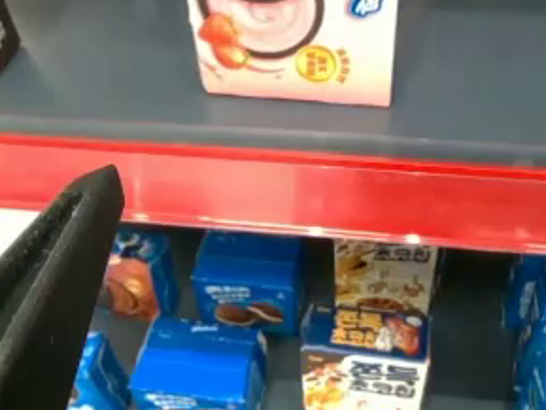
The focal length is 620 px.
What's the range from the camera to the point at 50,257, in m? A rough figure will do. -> 0.10 meters.
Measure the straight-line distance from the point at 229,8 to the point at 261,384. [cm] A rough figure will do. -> 42 centimeters.
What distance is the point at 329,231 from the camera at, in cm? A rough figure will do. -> 30 centimeters.
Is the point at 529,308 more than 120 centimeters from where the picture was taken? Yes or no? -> No.
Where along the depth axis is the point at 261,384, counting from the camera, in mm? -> 616 millimeters.
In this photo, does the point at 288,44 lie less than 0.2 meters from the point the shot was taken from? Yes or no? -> No.
